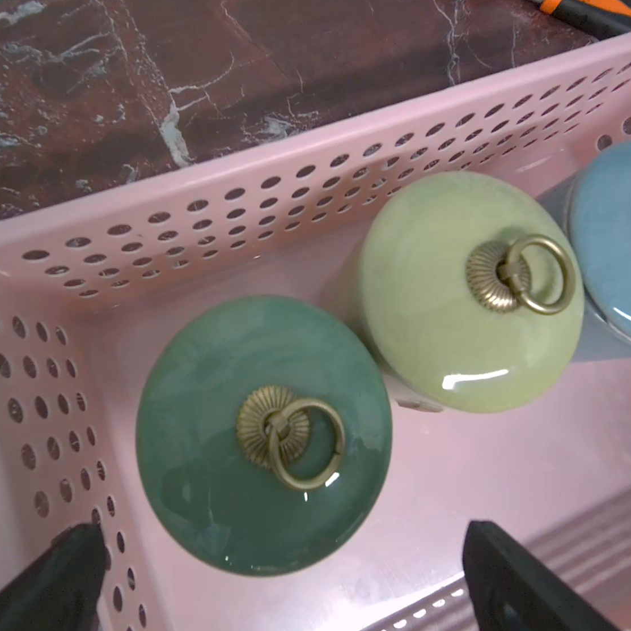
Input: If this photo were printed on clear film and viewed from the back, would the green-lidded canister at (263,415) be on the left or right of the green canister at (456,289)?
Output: right
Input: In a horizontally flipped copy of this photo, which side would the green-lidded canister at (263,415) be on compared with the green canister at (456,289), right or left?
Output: right
